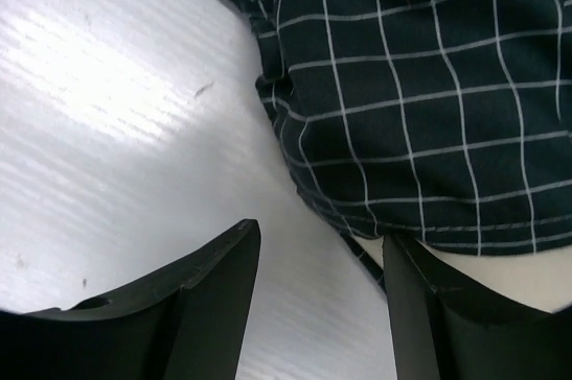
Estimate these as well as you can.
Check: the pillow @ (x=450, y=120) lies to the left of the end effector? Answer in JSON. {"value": false}
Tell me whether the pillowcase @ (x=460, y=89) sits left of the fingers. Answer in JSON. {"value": false}
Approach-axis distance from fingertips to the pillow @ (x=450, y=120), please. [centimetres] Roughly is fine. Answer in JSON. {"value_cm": 2}
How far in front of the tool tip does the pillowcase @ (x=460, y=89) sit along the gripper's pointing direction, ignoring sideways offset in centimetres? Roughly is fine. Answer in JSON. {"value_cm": 3}
